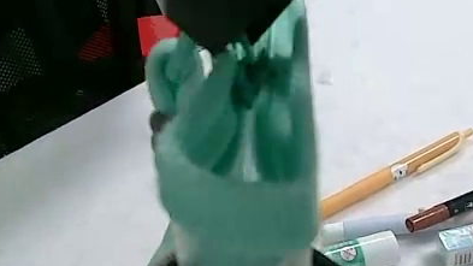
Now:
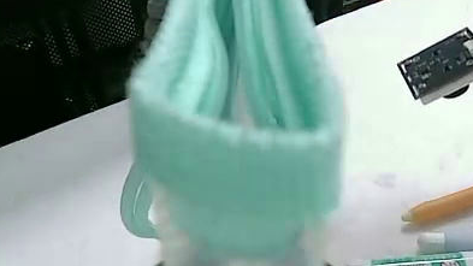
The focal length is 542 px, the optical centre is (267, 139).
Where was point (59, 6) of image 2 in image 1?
out of view
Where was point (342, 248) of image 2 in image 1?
hidden
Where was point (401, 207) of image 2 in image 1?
hidden
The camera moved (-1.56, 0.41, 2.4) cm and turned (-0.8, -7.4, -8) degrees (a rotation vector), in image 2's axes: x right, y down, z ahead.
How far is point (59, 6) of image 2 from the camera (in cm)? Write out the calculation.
Match in image 1: out of view, so can't triangulate
Depth by eye ≈ 51.4 cm
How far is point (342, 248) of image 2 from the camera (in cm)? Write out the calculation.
Match in image 1: hidden, so can't triangulate
Depth by eye ≈ 31.5 cm
